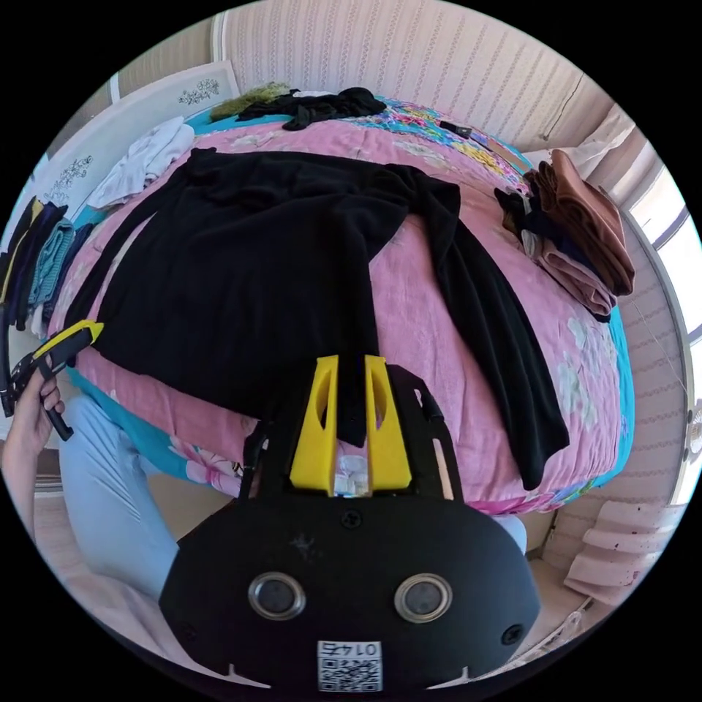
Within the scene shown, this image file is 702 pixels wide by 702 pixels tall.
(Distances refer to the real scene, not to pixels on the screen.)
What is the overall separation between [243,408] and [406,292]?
7.69 inches

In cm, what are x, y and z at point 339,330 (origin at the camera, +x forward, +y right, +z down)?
(18.4, -1.2, -2.6)

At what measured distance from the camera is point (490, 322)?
0.640 ft

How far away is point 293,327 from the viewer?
0.18 metres

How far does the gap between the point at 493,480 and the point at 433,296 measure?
0.22 metres

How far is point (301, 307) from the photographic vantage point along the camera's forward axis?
18.6 centimetres

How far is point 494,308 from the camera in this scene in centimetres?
19.7

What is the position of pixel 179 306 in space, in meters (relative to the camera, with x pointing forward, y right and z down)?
(0.175, -0.193, -0.058)

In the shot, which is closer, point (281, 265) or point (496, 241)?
point (281, 265)

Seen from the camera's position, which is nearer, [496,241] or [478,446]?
[478,446]

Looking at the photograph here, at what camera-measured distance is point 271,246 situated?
0.659 ft

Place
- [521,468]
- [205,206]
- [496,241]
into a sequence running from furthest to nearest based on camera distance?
[496,241] > [205,206] > [521,468]

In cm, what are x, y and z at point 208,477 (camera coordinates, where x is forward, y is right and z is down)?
(19.9, -18.8, 15.3)

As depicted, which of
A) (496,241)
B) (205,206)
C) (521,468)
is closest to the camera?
(521,468)

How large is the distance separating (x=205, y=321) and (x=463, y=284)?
28.1cm

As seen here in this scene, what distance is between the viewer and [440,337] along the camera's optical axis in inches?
7.75

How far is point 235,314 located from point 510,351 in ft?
0.95

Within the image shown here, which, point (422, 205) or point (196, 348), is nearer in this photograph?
point (196, 348)

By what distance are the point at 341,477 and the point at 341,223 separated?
0.26 m

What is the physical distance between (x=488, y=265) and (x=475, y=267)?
0.083 feet

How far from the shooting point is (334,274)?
19.5 cm

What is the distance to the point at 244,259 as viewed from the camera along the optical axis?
7.71 inches

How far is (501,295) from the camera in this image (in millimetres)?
205
